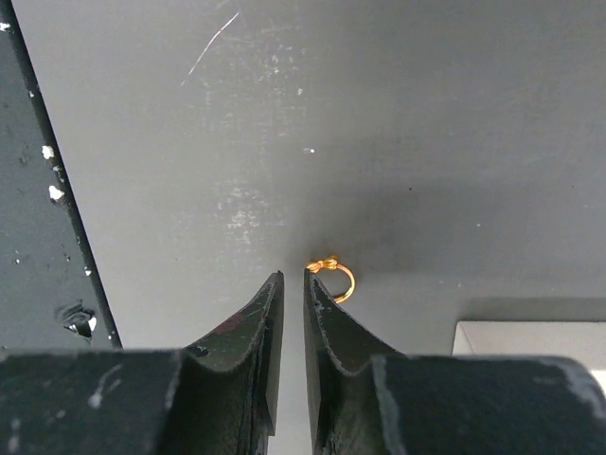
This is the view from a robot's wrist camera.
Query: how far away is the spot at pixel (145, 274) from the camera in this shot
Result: about 6.7in
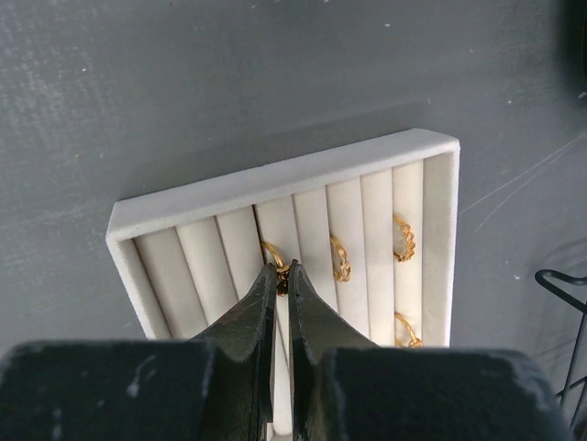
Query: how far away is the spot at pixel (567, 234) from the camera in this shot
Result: about 9.2in
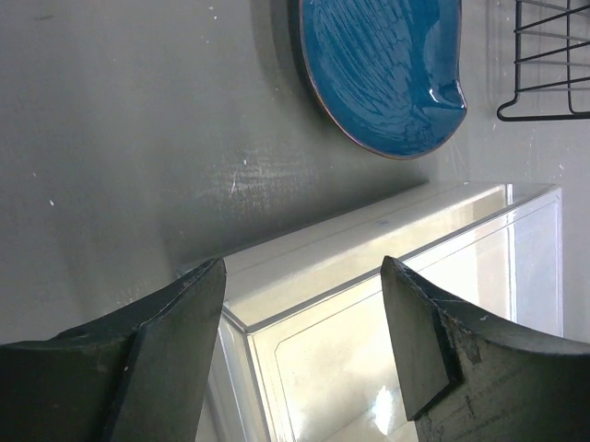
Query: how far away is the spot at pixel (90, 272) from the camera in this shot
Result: about 7.3in
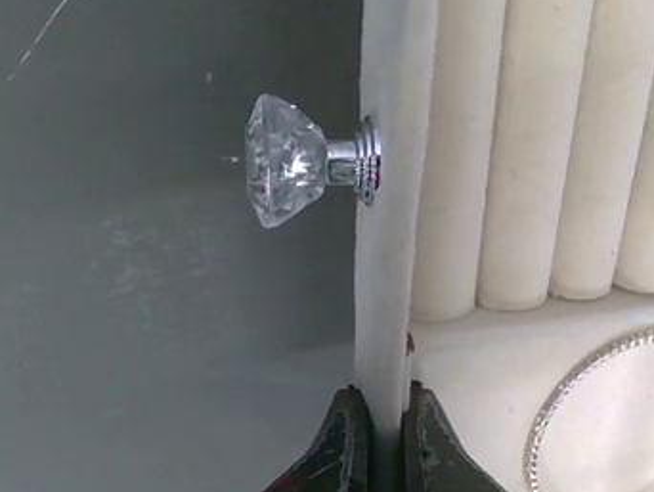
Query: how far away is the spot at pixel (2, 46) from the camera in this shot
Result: about 6.8in
